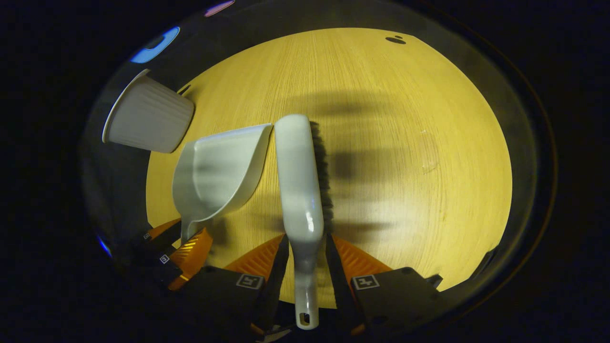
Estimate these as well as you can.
**I want to know how far the dustpan seen at (217,176) is from the camera. (in meters)**
0.205

**What depth would a depth sensor at the camera report for the broom seen at (300,190) in meters?**
0.129

**Tell me which of point (261,95) and point (355,145) is more distant from the lens.**
point (261,95)

